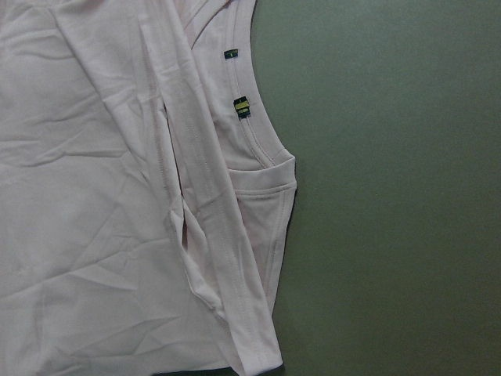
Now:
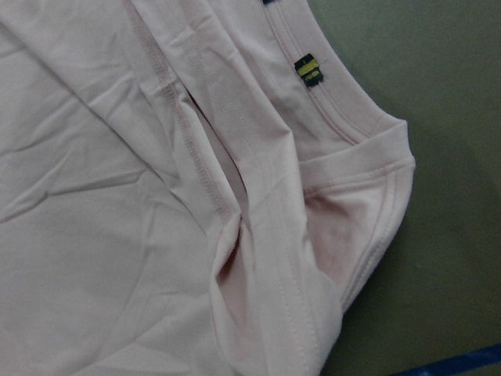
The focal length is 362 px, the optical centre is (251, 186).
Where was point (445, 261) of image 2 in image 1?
out of view
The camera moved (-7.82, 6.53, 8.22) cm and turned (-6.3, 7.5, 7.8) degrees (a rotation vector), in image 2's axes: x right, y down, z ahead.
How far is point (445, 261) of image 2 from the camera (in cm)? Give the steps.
Match in image 1: out of view, so can't triangulate
Depth ≈ 20.2 cm
